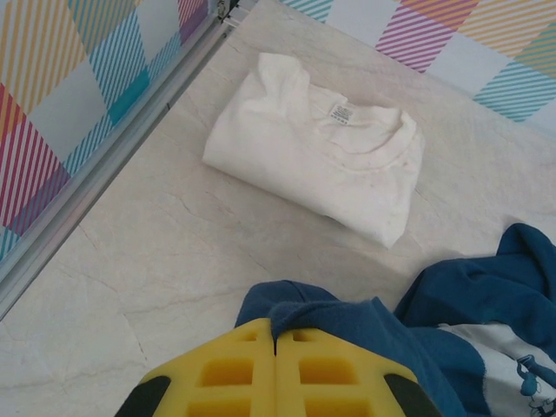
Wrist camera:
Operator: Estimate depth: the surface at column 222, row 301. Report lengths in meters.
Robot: 0.346 m.
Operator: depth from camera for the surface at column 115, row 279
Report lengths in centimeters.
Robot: 33.5 cm.
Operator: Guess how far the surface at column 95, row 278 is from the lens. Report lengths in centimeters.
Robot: 33.2 cm.
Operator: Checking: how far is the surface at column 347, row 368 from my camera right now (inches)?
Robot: 2.7 in.
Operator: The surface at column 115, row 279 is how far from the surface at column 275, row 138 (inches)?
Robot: 8.9 in.
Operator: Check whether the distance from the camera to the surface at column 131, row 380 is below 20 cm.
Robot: Nope.
